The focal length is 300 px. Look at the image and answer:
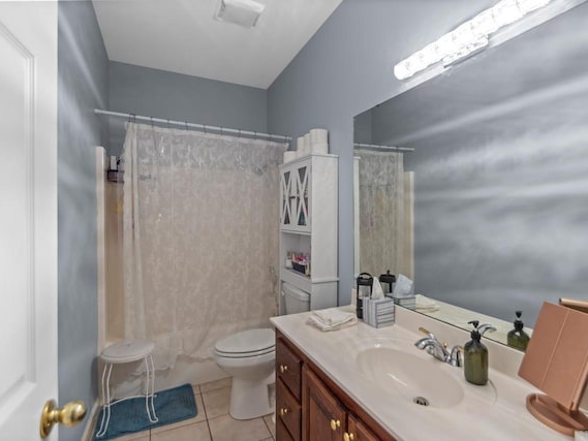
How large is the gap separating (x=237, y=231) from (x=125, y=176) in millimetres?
921

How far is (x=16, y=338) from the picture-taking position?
21.8 inches

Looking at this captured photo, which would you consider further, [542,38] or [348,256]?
[348,256]

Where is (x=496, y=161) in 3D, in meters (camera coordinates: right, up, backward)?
(0.71, 0.21, -1.04)

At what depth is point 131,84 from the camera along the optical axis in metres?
2.69

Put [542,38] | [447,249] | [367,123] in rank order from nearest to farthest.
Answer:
1. [542,38]
2. [447,249]
3. [367,123]

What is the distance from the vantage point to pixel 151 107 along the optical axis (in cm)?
276

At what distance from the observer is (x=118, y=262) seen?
7.55 ft

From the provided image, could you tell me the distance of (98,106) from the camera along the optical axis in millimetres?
2178

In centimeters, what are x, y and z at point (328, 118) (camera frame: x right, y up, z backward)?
(24, 70, -205)

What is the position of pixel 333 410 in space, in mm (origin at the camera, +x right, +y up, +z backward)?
(130, -629, -985)

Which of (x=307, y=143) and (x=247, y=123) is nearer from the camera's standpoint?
(x=307, y=143)

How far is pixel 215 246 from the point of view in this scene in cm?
249

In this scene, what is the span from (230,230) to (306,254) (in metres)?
0.72

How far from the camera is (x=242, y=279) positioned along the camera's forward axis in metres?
2.56

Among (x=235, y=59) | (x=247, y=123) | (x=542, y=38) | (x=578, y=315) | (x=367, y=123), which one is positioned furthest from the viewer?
(x=247, y=123)

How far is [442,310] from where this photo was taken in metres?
1.25

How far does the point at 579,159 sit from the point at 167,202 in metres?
2.35

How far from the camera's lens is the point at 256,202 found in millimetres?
2601

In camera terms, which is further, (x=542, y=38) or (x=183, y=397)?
(x=183, y=397)

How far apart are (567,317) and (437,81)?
3.29 ft

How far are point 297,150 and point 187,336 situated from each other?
67.9 inches

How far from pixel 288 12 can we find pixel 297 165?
994mm
